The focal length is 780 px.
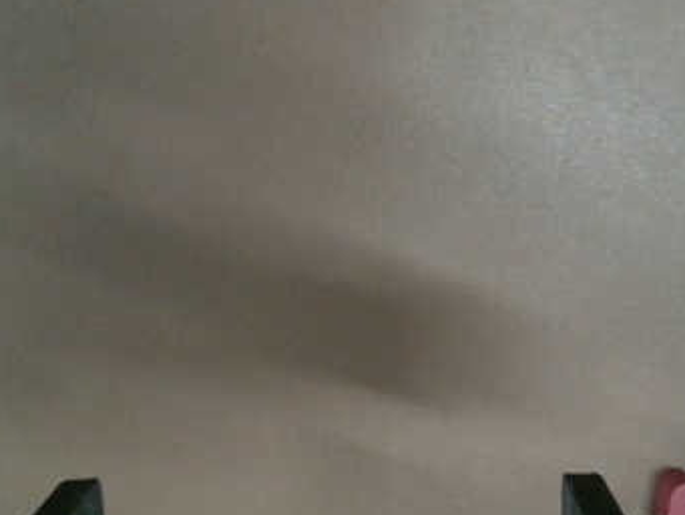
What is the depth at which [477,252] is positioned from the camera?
0.641 feet

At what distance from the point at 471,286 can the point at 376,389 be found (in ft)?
0.121

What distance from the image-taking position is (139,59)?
0.186 m

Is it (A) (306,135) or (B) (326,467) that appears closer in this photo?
(A) (306,135)

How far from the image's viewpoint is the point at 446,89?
185 millimetres

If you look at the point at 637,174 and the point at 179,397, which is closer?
the point at 637,174

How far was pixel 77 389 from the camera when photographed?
0.687 ft

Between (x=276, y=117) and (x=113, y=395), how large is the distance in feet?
0.279

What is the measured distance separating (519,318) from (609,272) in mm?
26

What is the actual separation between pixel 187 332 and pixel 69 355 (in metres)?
0.032

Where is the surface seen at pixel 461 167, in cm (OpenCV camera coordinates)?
(2.9, -2.2, 19.0)

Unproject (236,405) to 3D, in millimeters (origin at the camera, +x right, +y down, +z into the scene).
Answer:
(-28, 38, 209)

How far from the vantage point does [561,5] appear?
0.585 feet

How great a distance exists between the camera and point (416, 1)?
179 mm

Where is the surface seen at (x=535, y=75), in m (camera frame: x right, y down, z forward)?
(0.047, -0.044, 0.183)

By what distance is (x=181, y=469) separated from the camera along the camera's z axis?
0.214 meters

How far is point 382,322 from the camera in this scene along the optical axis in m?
0.201

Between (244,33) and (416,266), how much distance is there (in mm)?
71

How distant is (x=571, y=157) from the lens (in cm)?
18.8

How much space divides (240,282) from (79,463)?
0.067m

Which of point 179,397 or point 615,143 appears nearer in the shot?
point 615,143
